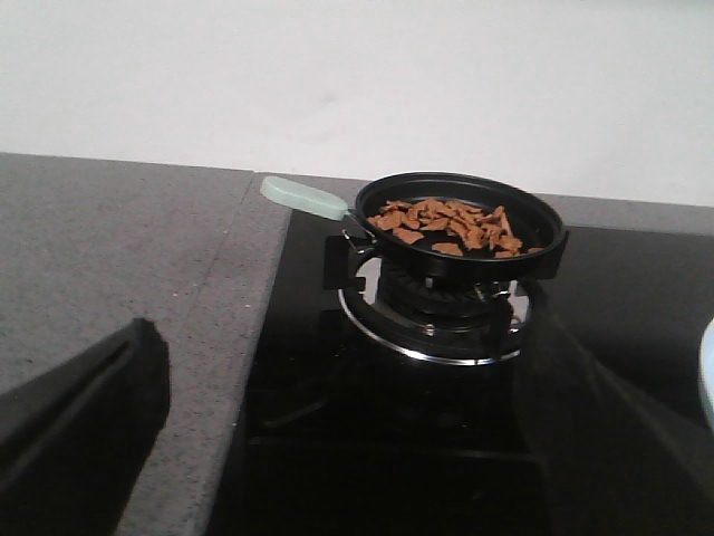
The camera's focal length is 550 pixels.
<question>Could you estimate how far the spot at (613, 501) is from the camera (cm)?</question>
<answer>7.7 cm.</answer>
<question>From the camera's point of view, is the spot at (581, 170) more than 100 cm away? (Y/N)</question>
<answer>N.</answer>
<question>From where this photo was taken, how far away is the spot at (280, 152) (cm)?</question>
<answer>69.9 cm.</answer>
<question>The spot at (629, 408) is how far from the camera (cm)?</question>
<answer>7.7 cm.</answer>
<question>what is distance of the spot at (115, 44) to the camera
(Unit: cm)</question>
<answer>63.2 cm.</answer>
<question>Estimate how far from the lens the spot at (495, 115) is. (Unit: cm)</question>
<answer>67.3 cm.</answer>
